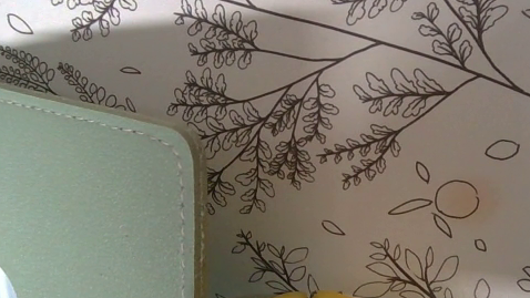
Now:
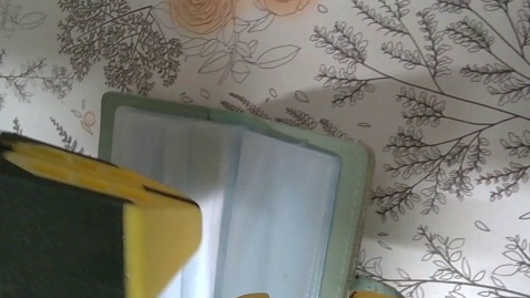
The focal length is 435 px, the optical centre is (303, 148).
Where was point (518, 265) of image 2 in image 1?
[389, 282]
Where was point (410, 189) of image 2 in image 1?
[219, 176]
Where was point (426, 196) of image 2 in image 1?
[244, 186]
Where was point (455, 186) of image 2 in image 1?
[286, 168]
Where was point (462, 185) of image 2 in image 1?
[298, 165]
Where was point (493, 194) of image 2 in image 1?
[348, 177]
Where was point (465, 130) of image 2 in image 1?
[294, 71]
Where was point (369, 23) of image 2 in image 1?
out of view
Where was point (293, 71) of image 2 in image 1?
out of view
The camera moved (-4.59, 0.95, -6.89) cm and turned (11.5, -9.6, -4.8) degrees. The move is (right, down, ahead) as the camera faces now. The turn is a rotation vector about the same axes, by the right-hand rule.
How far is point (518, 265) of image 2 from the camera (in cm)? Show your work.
Same point in image 1: (389, 282)
Lens distortion: small
Corrected for the turn = (389, 282) rotated by (-11.5, 9.6, 4.8) degrees = (463, 407)
Disparity in y = 407 - 265 = 142 px
Pixels from centre = 407 - 148 = 259 px
Depth = (focal length * move down - pixels from centre * move ahead) / disparity = (435 * 0.95 - 259 * (-6.89)) / 142 = (413.25 - (-1784.51)) / 142 = 2197.76 / 142 = 15.5 cm
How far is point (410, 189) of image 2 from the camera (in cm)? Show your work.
Same point in image 1: (219, 176)
Lens distortion: small
Corrected for the turn = (219, 176) rotated by (-11.5, 9.6, 4.8) degrees = (286, 260)
Disparity in x = 286 - 410 = -124 px
Pixels from centre = 286 - 303 = -17 px
Depth = (focal length * move right - pixels from centre * move ahead) / disparity = (435 * (-4.59) - (-17) * (-6.89)) / (-124) = (-1996.65 - 117.13) / (-124) = -2113.78 / (-124) = 17.0 cm
